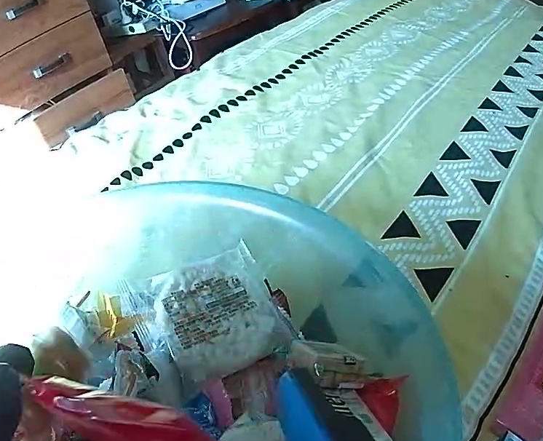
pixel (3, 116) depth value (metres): 0.975
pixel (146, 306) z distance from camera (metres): 0.275
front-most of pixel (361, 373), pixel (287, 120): pixel (361, 373)
